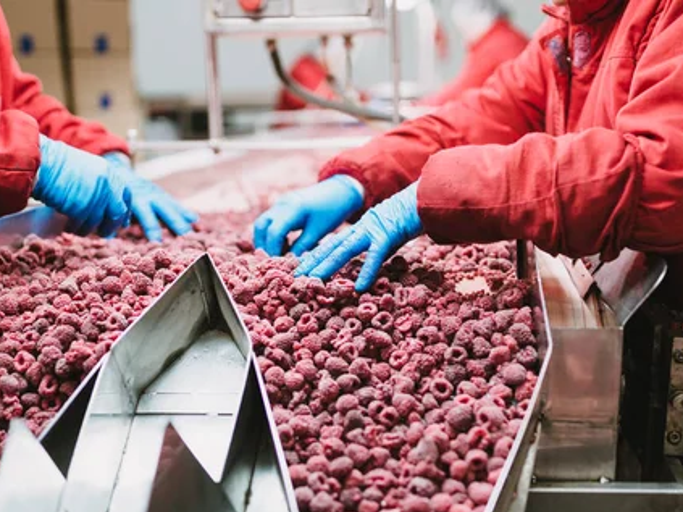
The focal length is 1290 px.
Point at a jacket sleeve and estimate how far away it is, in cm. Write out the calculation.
Pixel: (451, 128)
Edge pixels: (322, 178), (543, 79)
Size in pixels = √((543 − 322)² + (178 − 79)²) = 242 px
Actual size ≈ 37.0 cm
Depth = focal length × actual size ÷ size in pixels = 1290 × 37.0 ÷ 242 = 197.2 cm
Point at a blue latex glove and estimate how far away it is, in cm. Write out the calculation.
Pixel: (368, 239)
Edge pixels: (296, 275), (417, 207)
Size in pixels = √((417 − 296)² + (275 − 207)²) = 139 px
Actual size ≈ 17.2 cm
Depth = focal length × actual size ÷ size in pixels = 1290 × 17.2 ÷ 139 = 159.6 cm
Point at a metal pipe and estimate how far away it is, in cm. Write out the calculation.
Pixel: (252, 144)
Edge pixels: (131, 147), (367, 141)
Size in pixels = √((367 − 131)² + (147 − 141)²) = 236 px
Actual size ≈ 43.0 cm
Depth = focal length × actual size ÷ size in pixels = 1290 × 43.0 ÷ 236 = 235.0 cm
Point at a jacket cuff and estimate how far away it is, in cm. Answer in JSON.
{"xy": [8, 168], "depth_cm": 163.8}
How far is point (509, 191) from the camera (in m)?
1.508
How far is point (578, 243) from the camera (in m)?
1.502
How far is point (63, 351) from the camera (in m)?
1.500
